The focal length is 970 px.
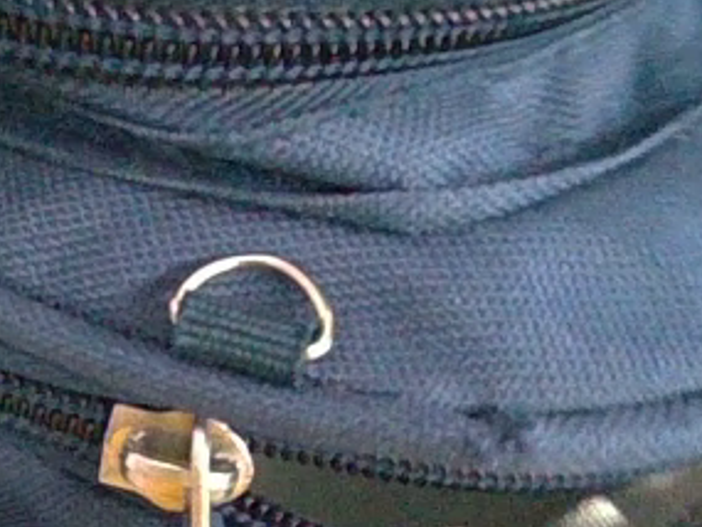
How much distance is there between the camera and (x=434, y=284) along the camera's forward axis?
0.375 ft

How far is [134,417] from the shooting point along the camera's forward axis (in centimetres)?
10.5

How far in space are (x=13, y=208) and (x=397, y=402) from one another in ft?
0.161

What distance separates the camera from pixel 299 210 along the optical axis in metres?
0.114

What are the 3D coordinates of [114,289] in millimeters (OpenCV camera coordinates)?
(-26, 3, 107)

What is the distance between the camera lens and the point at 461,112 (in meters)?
0.123

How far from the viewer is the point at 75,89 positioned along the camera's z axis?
4.28 inches

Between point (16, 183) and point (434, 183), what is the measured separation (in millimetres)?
49

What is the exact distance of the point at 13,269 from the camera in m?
0.106

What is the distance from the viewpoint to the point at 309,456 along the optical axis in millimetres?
109

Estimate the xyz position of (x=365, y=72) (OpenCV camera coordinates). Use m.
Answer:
(0.001, -0.022, 0.116)

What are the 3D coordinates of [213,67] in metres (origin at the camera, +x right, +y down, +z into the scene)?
(-0.015, -0.022, 0.109)

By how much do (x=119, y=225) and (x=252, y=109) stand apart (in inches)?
0.79

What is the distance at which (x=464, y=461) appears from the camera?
0.359 feet

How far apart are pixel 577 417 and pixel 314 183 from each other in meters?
0.040

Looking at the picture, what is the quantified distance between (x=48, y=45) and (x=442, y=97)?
0.154 ft

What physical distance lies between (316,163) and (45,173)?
0.032m

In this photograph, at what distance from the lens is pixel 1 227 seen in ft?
0.354
